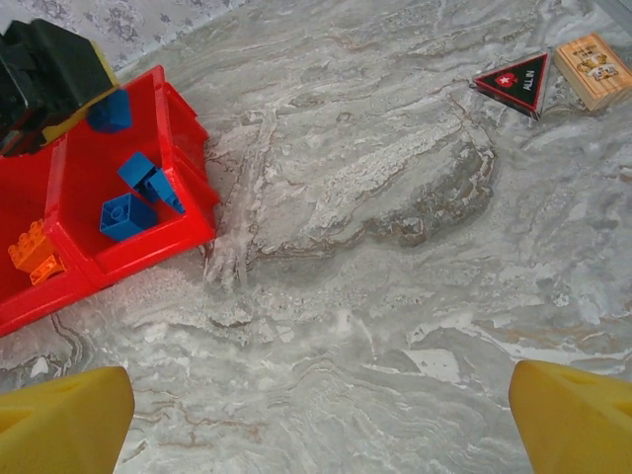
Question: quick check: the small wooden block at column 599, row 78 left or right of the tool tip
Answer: right

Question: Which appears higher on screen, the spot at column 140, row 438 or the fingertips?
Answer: the fingertips

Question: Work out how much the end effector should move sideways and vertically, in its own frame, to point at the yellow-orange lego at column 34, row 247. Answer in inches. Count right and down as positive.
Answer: -11.2, 4.0

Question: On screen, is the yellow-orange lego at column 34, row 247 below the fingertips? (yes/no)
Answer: no

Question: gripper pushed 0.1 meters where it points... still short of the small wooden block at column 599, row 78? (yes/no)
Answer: yes

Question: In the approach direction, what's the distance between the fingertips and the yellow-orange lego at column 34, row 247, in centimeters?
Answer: 27.5

